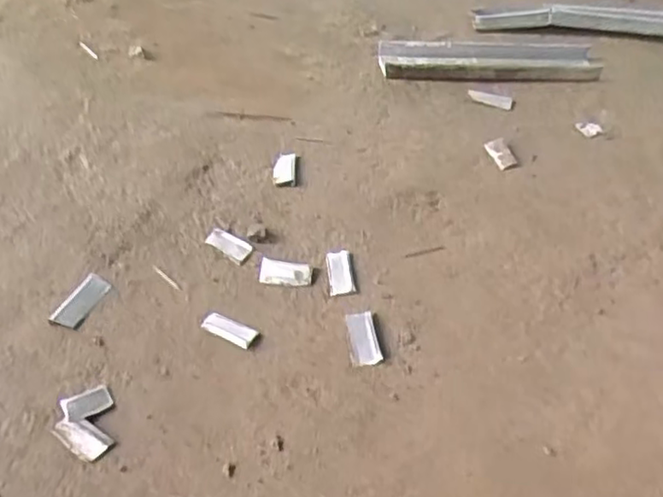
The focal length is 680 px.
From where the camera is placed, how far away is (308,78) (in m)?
0.754

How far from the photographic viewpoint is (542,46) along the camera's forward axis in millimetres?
801

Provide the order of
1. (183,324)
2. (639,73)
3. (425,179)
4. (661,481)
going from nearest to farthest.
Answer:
(661,481) < (183,324) < (425,179) < (639,73)

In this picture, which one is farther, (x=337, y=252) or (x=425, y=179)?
(x=425, y=179)

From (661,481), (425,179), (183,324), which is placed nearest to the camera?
(661,481)

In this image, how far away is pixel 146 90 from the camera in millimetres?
705

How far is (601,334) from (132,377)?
1.170 ft

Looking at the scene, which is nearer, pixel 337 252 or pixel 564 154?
pixel 337 252

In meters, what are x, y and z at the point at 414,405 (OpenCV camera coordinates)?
(0.059, 0.112, 0.484)

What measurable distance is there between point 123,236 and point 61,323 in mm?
97

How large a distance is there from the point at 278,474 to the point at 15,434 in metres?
0.175

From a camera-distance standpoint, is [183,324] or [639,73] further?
[639,73]

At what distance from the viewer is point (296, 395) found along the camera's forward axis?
1.599ft

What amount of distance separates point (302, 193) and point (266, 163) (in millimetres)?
52

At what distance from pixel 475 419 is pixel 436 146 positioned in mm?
294

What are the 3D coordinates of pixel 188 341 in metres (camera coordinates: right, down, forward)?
(-0.108, 0.070, 0.514)

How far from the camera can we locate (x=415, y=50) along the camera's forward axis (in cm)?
78.0

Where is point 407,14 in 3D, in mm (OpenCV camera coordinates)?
(97, -296, 859)

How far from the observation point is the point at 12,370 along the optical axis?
18.80 inches

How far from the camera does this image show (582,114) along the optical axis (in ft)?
2.355

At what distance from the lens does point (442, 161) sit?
2.141ft

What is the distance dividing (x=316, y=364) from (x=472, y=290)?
0.144 metres

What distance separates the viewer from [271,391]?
0.490 metres
